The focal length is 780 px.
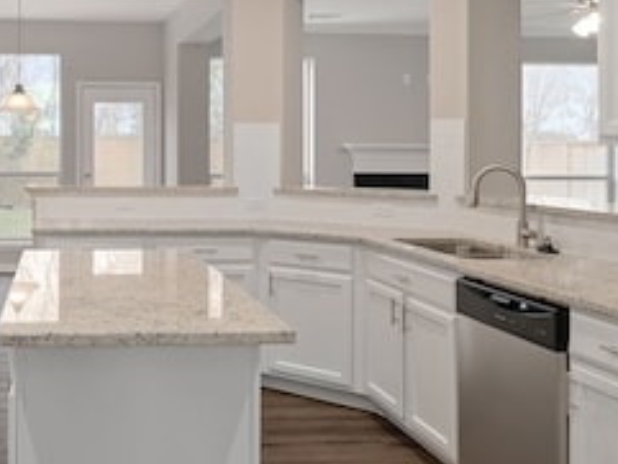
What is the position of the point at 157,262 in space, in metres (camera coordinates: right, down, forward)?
(-0.58, 0.12, 2.95)

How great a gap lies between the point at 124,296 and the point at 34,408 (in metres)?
0.44

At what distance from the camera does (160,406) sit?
202 centimetres

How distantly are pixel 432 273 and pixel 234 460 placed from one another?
5.59ft

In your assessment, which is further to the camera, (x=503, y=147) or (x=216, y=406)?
(x=503, y=147)

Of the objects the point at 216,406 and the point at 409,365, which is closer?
the point at 216,406

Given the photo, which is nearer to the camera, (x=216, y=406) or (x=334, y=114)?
(x=216, y=406)

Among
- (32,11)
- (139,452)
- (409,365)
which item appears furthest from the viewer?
(32,11)

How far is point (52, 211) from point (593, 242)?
2.89m

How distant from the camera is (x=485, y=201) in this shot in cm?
428

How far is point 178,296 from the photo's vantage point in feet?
7.56

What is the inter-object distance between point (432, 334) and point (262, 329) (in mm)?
1796

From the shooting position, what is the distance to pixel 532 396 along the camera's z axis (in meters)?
2.92

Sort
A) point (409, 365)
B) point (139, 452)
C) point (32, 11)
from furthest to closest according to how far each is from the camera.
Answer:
point (32, 11) → point (409, 365) → point (139, 452)

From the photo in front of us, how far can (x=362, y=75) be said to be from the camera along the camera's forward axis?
8.98 m

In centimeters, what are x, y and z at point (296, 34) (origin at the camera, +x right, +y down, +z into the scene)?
(-9, -124, 494)

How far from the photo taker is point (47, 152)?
321 inches

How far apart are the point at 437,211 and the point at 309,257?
0.73m

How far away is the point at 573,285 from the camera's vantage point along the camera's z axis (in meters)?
2.88

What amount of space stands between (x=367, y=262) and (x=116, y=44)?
5267 millimetres

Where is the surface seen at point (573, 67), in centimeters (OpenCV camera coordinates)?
(280, -186, 950)

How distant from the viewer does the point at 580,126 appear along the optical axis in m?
9.48

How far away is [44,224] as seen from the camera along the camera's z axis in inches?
173
